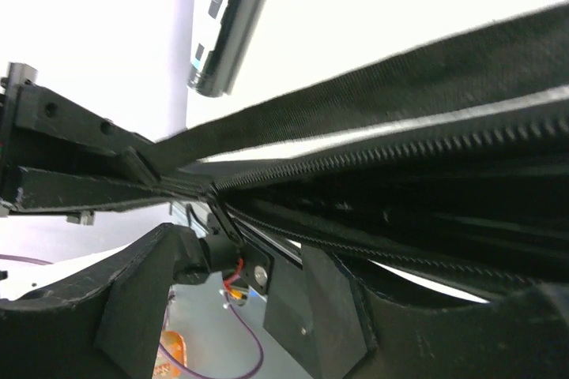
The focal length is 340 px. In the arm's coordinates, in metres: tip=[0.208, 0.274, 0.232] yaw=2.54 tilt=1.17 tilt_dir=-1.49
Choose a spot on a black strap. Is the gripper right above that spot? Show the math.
Black strap: at (515, 58)
Going straight down, the gripper lands at: (475, 199)
Gap right in the picture: about 0.098 m
Gap up in the picture: about 0.050 m
Picture right, in the arm's axes = (cos(yaw), sin(yaw)) = (cos(2.54), sin(2.54)) = (-0.824, 0.566)
Picture up, in the arm's axes = (-sin(yaw), cos(yaw)) = (-0.566, -0.824)
Move = gap right * picture right + gap up * picture up = 0.098 * (-0.824, 0.566) + 0.050 * (-0.566, -0.824) = (-0.109, 0.014) m
New position = tip + move = (0.208, 0.274) + (-0.109, 0.014) = (0.099, 0.288) m
Length of the move = sqrt((-0.109)^2 + 0.014^2) = 0.110 m
Lined up (within 0.02 m)? 0.110 >= 0.02, so no
